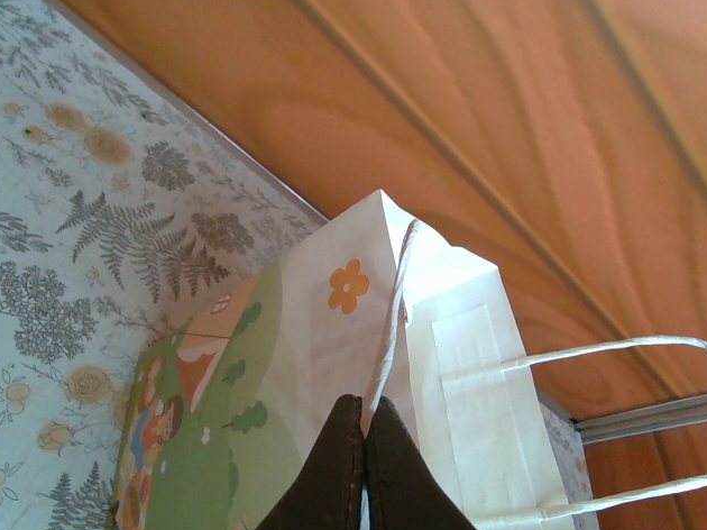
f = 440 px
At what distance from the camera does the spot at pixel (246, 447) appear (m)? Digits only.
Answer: 0.208
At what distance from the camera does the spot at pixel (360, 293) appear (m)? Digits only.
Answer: 0.193
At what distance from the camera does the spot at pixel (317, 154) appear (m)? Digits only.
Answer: 0.577
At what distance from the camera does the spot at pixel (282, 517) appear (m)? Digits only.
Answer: 0.053
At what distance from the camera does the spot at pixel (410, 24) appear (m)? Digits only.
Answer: 0.452
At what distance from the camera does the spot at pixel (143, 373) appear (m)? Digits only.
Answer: 0.336
